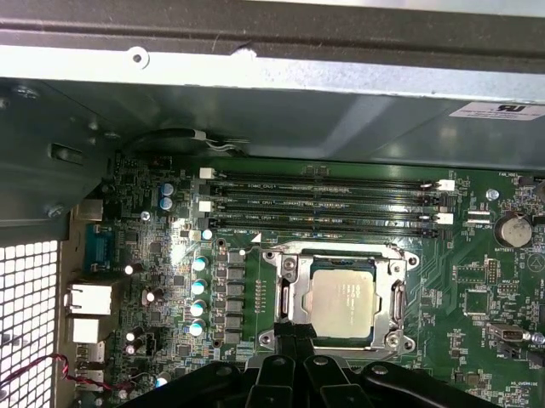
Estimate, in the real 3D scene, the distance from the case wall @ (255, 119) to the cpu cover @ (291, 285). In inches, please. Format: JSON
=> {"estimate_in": 4.4}
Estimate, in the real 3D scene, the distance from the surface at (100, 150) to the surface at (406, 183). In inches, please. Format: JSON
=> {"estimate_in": 7.2}
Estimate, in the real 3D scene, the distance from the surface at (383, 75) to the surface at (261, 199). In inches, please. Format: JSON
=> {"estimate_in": 6.0}
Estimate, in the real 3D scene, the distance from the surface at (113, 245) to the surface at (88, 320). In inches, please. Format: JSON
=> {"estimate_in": 1.9}
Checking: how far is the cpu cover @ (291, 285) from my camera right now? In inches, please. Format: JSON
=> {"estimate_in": 8.4}
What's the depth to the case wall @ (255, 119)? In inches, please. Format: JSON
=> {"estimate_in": 5.9}
